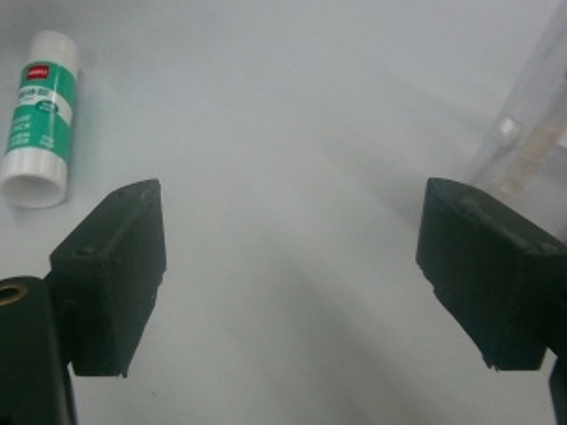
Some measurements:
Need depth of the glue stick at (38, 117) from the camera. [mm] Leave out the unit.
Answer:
173
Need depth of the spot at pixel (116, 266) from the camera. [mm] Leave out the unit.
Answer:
70
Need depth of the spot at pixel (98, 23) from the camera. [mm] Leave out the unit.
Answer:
251
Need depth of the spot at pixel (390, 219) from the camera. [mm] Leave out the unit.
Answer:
171
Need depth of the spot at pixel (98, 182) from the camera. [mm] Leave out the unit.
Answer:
183
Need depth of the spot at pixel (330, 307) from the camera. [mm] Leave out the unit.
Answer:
152
